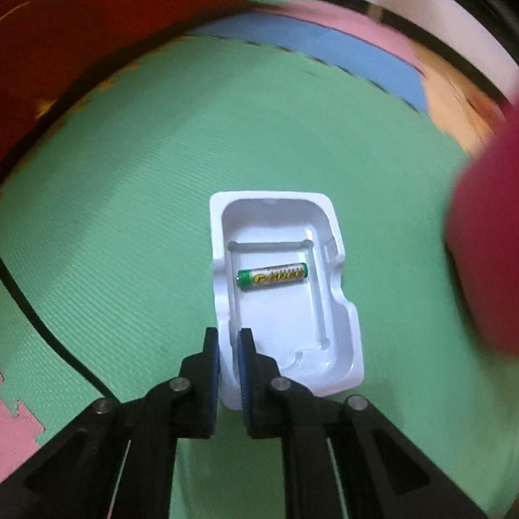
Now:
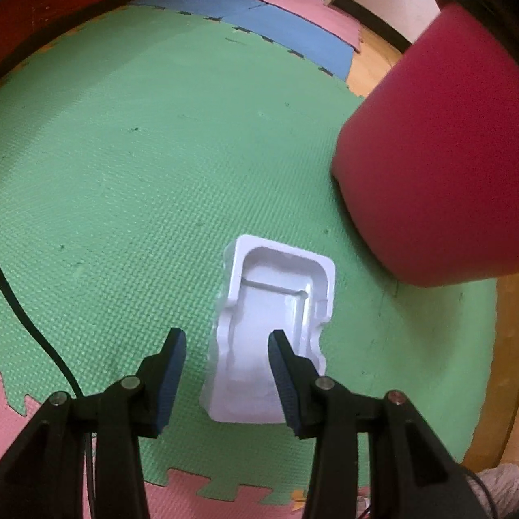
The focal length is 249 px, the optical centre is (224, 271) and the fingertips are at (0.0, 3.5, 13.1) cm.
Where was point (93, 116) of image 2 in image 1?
[177, 173]
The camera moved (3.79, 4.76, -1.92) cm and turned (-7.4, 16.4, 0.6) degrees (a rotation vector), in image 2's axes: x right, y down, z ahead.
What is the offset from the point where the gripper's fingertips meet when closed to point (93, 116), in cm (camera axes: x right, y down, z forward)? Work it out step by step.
In image 1: (177, 173)
Lens distortion: too large to triangulate
Depth by eye: about 17.5 cm
Right of the camera: about -12.3 cm
Down from the camera: about -14.6 cm
Offset = (right, down, depth) - fingertips = (-12.3, -14.6, 17.5) - (0.0, 3.5, 13.1) = (-12.3, -18.1, 4.4) cm
Is that point where the fingertips would close? no
